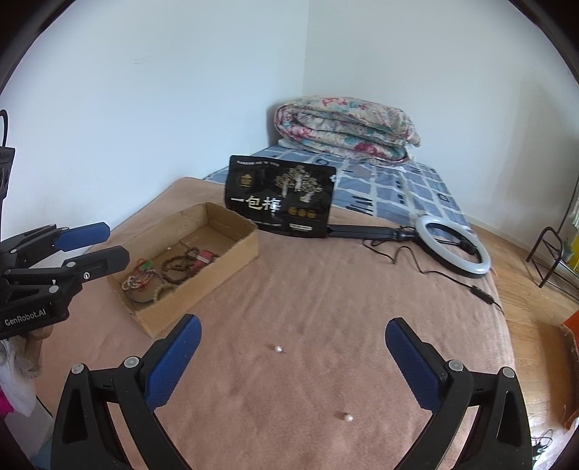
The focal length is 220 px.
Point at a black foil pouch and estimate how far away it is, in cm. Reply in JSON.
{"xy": [286, 198], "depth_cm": 45.5}
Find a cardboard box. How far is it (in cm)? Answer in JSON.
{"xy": [208, 226], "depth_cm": 47.3}
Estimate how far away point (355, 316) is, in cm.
32.0
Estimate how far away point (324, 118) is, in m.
0.953
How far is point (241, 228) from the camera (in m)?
0.414
